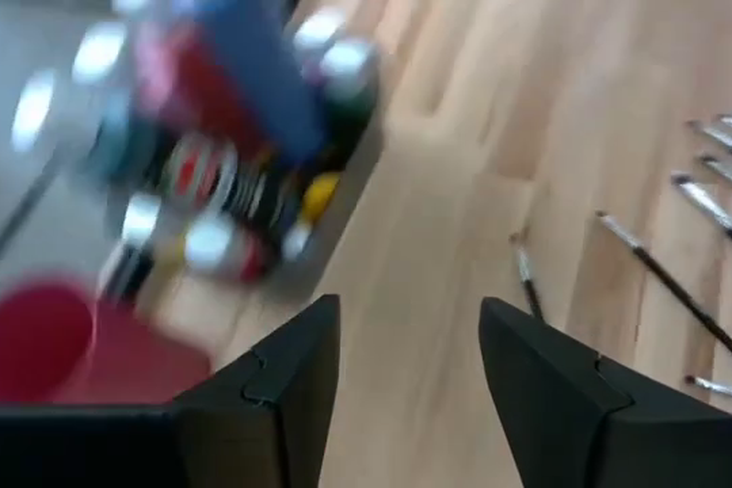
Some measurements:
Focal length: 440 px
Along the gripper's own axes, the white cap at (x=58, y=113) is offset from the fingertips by one hundred forty-two millimetres left, forty-six millimetres up and ninety-six millimetres forward.
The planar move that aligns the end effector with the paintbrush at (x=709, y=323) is two hundred seven millimetres right and eighty-five millimetres down.
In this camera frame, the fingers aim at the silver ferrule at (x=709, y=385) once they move down.
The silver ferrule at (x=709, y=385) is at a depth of two hundred sixty-six millimetres.
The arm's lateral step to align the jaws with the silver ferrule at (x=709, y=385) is one hundred ninety-seven millimetres right.
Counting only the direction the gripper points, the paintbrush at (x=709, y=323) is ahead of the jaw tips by one hundred forty-nine millimetres.
